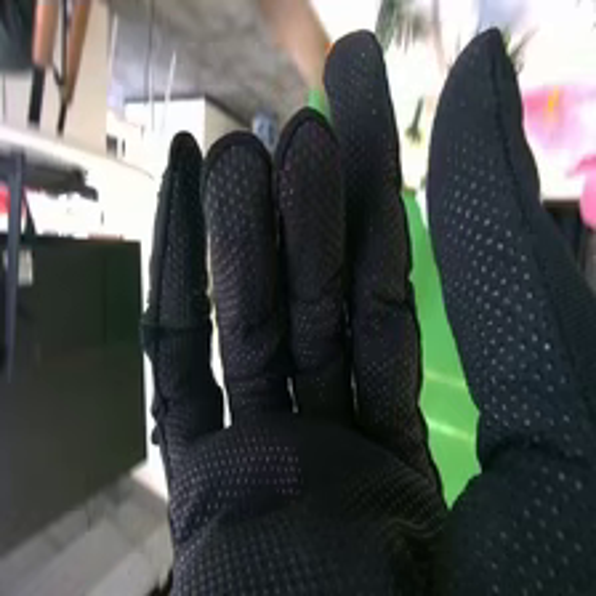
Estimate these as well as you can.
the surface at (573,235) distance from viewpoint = 0.7m
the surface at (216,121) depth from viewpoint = 3.1m
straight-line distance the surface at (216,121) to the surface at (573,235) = 3.0m
